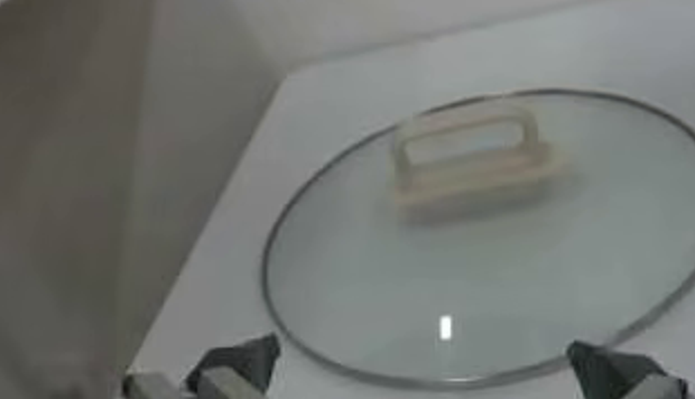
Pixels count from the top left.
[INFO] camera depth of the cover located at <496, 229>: 0.425 meters.
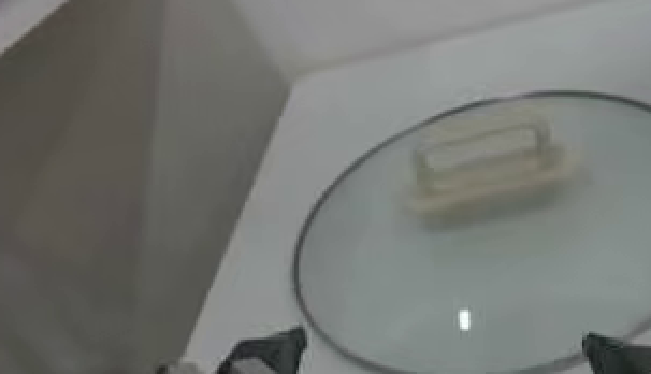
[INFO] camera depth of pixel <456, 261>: 0.424 meters.
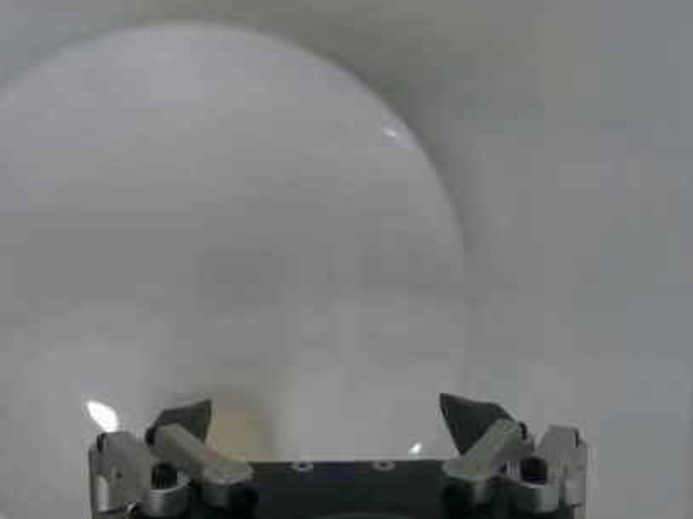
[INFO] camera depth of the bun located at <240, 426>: 0.333 meters.
